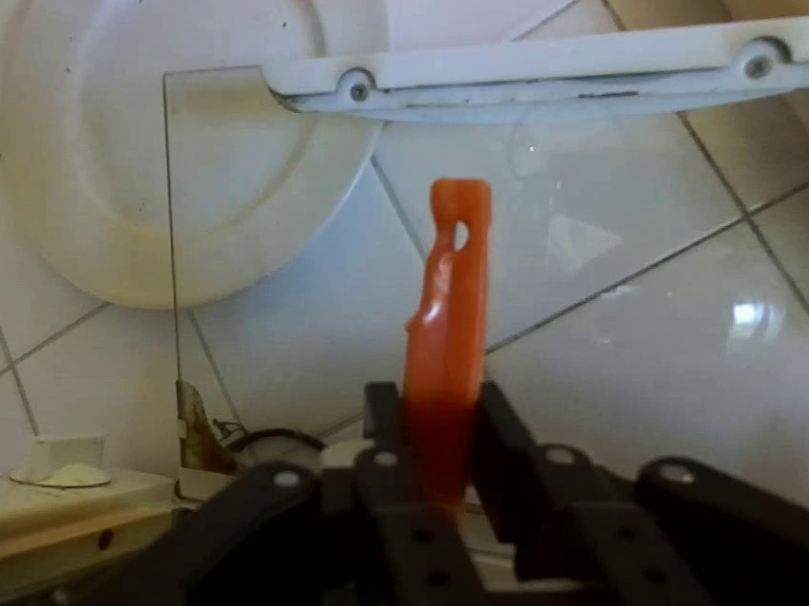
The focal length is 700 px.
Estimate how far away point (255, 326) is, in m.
0.328
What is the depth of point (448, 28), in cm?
30.6
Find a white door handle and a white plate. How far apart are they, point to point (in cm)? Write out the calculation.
White door handle: pixel (581, 69), depth ~ 21.2 cm
White plate: pixel (48, 208), depth ~ 35.8 cm
Offset across the image ~ 21.7 cm
Depth offset = 35.8 - 21.2 = 14.6 cm
Total distance = sqrt(offset across the image**2 + depth offset**2) = sqrt(21.7**2 + 14.6**2) = 26.2 cm
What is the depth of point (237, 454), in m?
0.327
